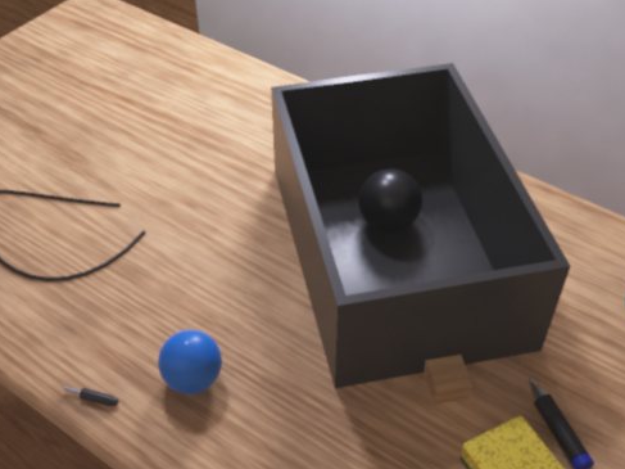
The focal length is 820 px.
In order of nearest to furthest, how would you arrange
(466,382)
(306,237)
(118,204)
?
(466,382), (306,237), (118,204)

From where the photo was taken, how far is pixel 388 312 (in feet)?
2.23

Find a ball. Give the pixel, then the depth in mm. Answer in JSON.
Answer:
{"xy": [190, 361], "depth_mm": 702}

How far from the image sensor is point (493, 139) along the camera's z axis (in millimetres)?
801

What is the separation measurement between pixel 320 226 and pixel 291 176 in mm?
105

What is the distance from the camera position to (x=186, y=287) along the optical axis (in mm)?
827

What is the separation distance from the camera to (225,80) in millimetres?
1071

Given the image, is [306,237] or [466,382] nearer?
[466,382]

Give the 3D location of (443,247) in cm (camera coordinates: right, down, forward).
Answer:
(13.7, 1.3, 86.1)

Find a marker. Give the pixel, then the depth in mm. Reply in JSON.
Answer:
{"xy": [561, 429], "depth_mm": 697}

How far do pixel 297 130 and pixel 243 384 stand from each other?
29.7 cm

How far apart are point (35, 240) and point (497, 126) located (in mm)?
696

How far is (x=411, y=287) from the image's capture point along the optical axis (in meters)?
0.67

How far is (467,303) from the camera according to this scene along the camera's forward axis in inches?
27.31

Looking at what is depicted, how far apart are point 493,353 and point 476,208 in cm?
17.1

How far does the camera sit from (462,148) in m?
0.88

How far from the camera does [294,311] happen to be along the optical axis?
31.71 inches

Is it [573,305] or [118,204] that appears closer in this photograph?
[573,305]

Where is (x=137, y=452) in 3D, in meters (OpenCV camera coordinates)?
(-0.150, 0.187, 0.699)
